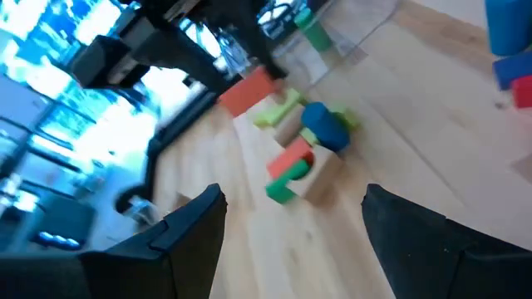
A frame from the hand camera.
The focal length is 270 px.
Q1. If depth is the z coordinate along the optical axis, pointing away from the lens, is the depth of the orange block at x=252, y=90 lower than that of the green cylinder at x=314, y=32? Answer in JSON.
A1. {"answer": "yes"}

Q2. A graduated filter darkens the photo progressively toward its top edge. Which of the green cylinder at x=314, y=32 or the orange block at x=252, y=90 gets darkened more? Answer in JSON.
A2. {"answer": "the green cylinder"}

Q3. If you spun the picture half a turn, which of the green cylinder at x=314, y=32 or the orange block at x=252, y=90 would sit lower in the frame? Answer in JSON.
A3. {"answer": "the green cylinder"}

